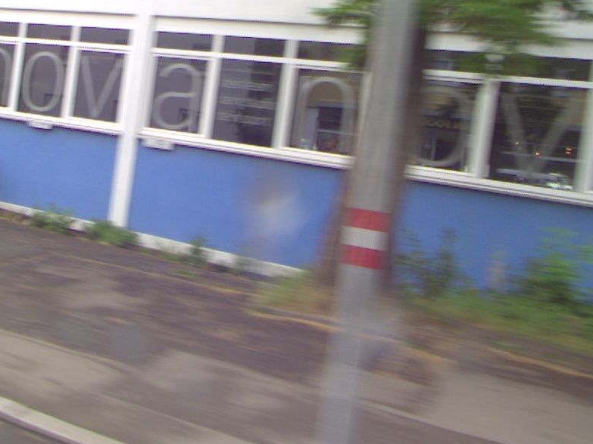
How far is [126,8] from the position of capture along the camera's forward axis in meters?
12.5

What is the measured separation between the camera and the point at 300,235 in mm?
11693

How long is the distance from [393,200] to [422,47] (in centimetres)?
129

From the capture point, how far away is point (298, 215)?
38.4 feet

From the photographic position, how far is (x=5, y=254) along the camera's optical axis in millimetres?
7676

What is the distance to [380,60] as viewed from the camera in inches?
267

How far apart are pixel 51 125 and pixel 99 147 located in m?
1.10

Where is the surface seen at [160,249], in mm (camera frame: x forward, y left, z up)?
(11994, 2176, -442)

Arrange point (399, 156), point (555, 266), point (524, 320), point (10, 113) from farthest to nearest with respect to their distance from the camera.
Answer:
point (10, 113), point (555, 266), point (524, 320), point (399, 156)

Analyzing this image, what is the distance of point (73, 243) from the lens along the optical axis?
10429 mm

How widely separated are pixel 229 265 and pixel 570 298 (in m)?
4.55

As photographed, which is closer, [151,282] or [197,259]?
[151,282]

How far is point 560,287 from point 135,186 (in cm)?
653

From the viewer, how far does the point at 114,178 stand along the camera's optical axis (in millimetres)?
12714

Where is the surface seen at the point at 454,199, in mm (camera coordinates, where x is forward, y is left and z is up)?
(11033, -2091, 330)

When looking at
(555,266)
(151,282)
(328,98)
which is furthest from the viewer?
(328,98)

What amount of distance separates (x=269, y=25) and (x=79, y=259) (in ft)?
17.2

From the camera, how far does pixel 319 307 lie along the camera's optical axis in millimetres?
6851

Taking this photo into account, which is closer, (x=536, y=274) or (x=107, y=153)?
(x=536, y=274)

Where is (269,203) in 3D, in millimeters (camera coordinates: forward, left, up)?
(11858, 435, 270)

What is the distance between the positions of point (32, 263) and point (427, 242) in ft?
19.0

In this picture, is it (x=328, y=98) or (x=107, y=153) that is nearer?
(x=107, y=153)

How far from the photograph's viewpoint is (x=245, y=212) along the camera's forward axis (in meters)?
12.0
